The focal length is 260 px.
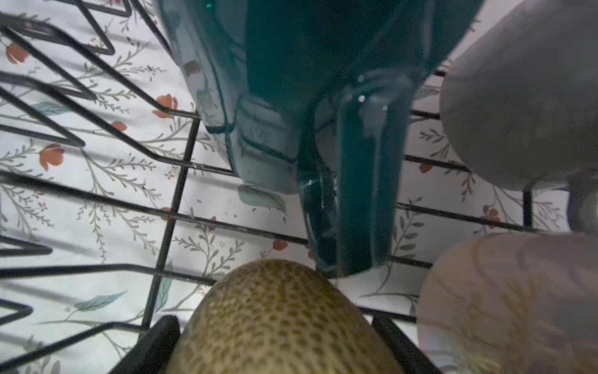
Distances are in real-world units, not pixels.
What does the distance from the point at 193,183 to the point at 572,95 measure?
0.565 ft

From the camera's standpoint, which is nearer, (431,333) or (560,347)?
(560,347)

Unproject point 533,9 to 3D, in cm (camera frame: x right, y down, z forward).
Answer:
(9.0, -6.4, 10.8)

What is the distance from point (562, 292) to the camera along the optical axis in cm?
7.7

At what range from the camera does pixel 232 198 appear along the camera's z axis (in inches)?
6.01

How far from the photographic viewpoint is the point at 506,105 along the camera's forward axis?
11.9 centimetres

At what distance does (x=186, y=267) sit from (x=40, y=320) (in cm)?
8.4

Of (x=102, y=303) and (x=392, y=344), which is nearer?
(x=392, y=344)

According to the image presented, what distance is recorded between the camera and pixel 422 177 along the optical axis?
0.170 metres

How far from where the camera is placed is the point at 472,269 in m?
0.110

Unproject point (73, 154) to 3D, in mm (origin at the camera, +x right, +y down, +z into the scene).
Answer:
(-140, -19, 145)

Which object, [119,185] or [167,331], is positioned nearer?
[167,331]

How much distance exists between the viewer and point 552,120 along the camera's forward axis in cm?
10.9

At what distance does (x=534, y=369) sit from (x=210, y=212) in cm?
14.3

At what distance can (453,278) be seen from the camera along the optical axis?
0.381 ft

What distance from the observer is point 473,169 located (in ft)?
0.474

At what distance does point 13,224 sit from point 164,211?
3.47 inches

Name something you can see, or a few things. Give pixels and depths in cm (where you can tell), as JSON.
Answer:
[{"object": "amber tumbler", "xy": [276, 339]}, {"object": "pink mug", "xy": [526, 319], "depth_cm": 8.2}, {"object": "grey mug", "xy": [545, 81], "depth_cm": 10.5}, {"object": "dark teal mug", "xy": [308, 61]}]
